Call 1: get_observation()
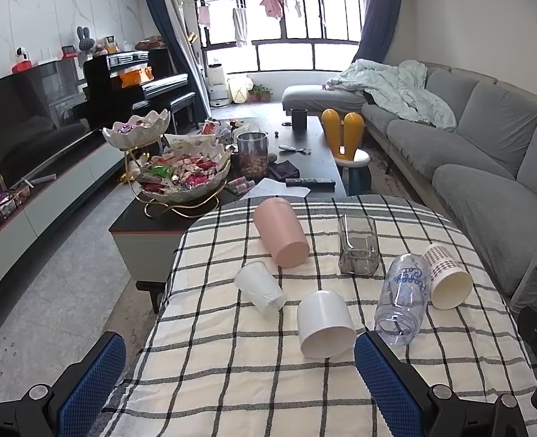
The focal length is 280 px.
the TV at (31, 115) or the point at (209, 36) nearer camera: the TV at (31, 115)
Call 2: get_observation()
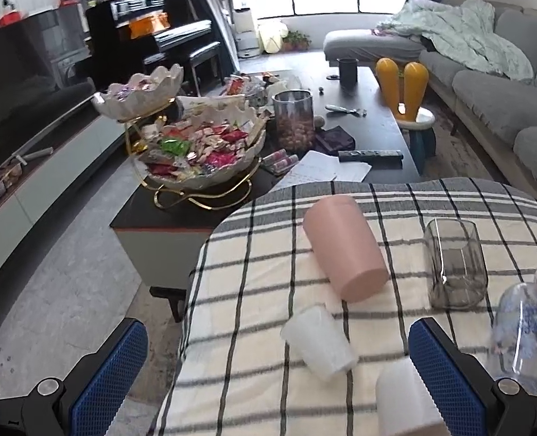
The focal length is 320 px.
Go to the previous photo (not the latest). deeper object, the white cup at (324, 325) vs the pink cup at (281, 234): the pink cup
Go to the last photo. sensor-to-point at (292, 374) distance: 11 inches
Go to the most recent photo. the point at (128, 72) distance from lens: 79 inches
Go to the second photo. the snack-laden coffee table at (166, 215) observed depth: 26 inches
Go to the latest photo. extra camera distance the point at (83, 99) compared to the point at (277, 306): 58 inches
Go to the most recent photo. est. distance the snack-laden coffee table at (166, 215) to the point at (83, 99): 69 inches
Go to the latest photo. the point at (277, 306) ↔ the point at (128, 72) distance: 90 inches
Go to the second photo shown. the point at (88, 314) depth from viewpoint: 39 inches
